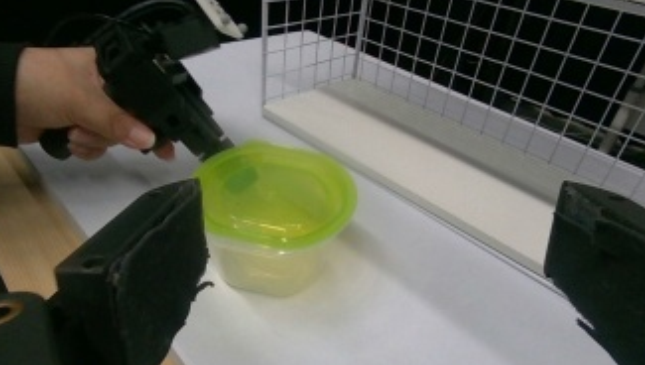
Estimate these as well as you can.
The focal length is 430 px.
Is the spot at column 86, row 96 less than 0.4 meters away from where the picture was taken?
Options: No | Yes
Yes
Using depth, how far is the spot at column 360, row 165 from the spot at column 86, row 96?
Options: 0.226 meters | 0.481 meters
0.226 meters
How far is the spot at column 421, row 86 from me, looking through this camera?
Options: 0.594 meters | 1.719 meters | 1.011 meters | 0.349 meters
0.594 meters
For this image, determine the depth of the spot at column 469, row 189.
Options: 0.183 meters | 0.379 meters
0.379 meters
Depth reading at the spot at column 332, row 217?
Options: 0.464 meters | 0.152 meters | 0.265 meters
0.265 meters
